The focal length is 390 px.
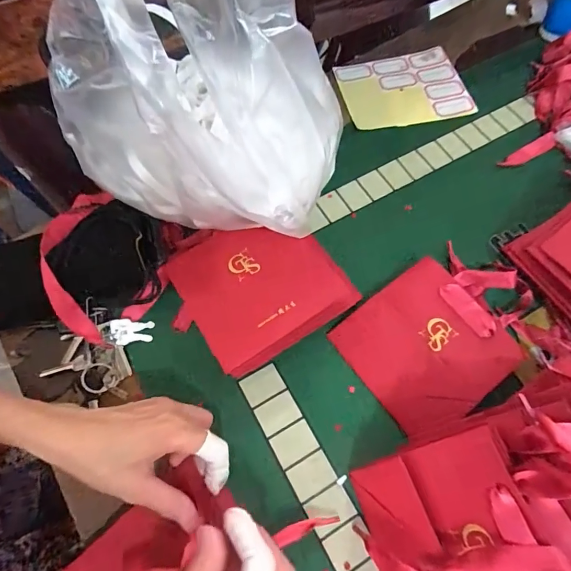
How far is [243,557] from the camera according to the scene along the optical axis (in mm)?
254

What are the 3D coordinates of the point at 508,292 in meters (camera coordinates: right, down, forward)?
(0.244, 0.008, 0.431)

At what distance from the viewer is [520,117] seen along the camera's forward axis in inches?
20.79

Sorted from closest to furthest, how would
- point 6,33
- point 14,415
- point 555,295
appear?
point 14,415, point 6,33, point 555,295

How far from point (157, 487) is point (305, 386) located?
158mm

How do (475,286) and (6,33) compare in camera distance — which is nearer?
(6,33)

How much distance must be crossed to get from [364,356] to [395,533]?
15.3cm

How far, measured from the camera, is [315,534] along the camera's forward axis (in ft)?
1.113

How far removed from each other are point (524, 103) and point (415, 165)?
0.631 feet

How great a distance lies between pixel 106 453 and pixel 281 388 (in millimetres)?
166

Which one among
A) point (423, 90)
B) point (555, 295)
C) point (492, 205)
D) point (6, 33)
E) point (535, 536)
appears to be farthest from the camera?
point (423, 90)

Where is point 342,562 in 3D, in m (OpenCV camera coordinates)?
(0.048, 0.232, 0.331)

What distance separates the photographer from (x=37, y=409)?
29.7cm

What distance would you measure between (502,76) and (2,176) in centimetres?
113.4

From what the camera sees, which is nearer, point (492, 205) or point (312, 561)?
point (312, 561)

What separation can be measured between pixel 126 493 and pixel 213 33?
334 millimetres

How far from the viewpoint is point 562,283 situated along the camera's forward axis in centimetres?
38.5

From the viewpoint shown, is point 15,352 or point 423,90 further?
point 423,90

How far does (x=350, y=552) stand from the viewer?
334 millimetres

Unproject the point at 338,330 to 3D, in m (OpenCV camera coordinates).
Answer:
(0.054, 0.047, 0.407)

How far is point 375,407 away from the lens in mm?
385

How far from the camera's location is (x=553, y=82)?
521 mm

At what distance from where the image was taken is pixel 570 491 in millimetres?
228
